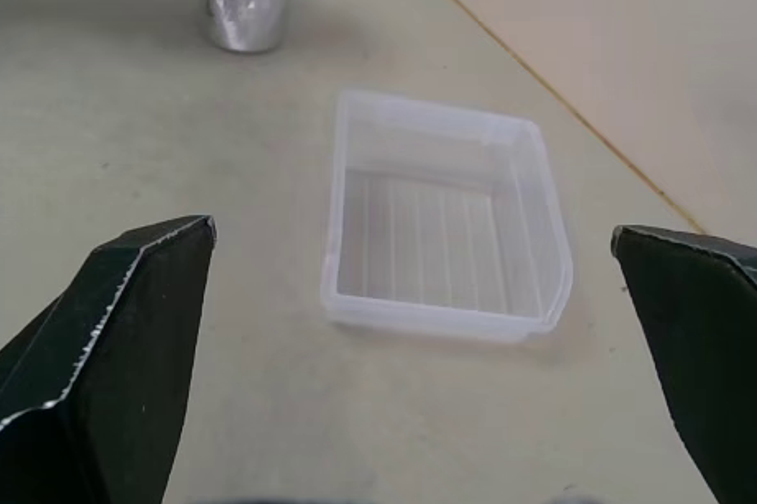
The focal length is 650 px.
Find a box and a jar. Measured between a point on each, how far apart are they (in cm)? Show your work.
Box: at (445, 215), depth: about 31.0 cm
Jar: at (250, 9), depth: about 33.8 cm
Gap across the image: about 14.5 cm
Depth gap = 33.8 - 31.0 = 2.8 cm
Total distance = sqrt(gap across the image^2 + depth gap^2) = sqrt(14.5^2 + 2.8^2) = 14.8 cm
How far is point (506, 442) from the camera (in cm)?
23.8
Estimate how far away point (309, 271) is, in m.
0.272
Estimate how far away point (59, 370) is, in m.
0.060
